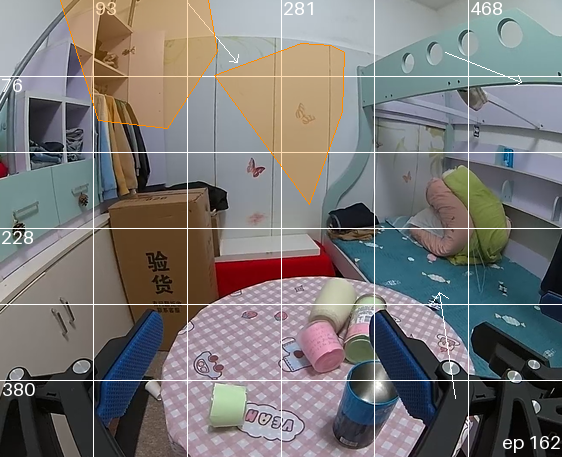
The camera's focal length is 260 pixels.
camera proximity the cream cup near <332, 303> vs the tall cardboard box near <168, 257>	cream cup
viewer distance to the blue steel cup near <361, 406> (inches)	8
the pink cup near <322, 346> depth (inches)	15
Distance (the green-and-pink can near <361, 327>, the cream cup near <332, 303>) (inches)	3
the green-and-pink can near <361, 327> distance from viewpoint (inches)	15
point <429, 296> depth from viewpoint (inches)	41
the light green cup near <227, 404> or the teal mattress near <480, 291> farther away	teal mattress
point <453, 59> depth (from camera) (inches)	30
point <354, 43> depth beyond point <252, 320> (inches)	42
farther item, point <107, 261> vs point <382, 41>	point <382, 41>
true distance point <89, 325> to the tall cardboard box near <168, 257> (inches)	18
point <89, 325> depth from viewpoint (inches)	30
